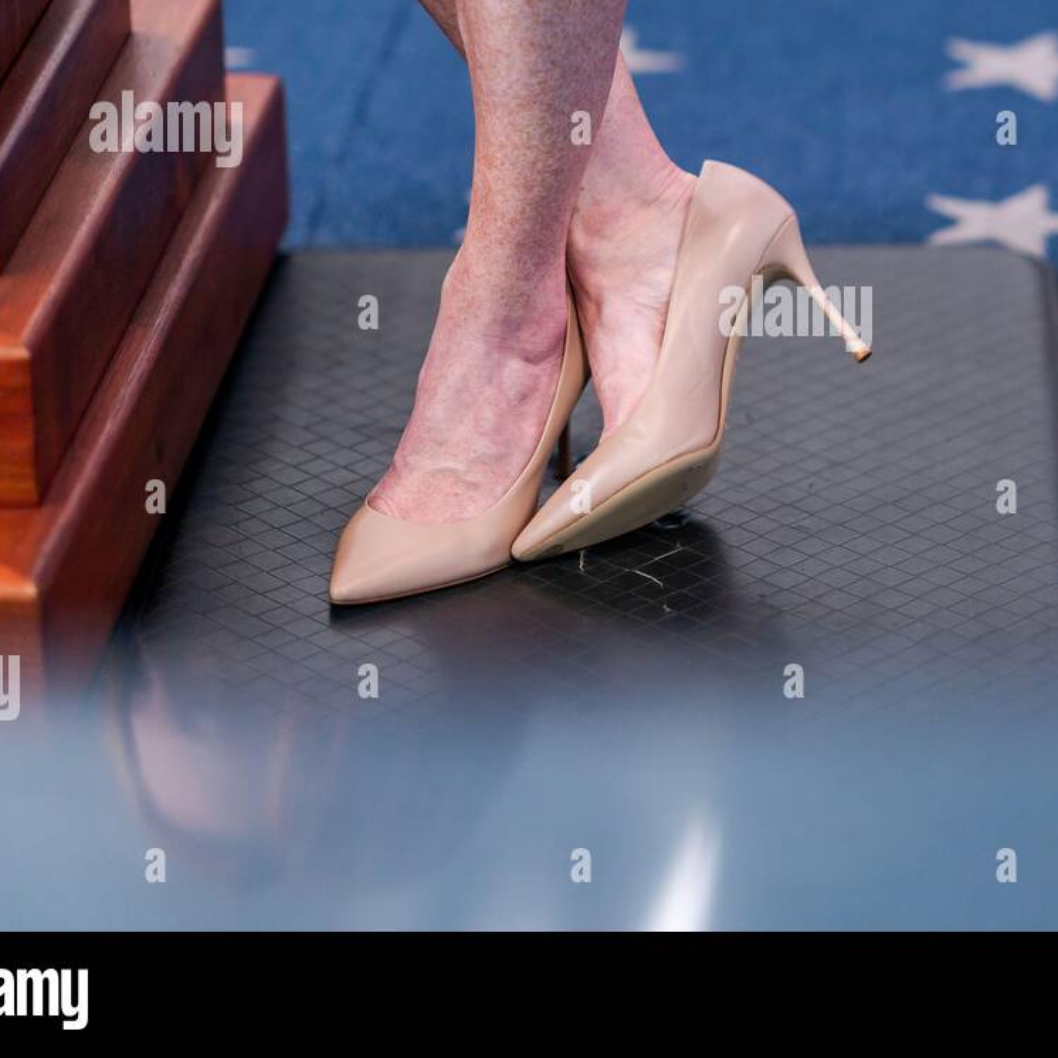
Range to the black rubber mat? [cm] 191
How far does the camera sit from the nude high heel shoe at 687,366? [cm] 193
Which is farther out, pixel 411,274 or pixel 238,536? pixel 411,274
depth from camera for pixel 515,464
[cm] 192
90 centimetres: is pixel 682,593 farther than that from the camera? yes
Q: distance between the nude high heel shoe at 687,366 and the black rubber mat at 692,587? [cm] 12
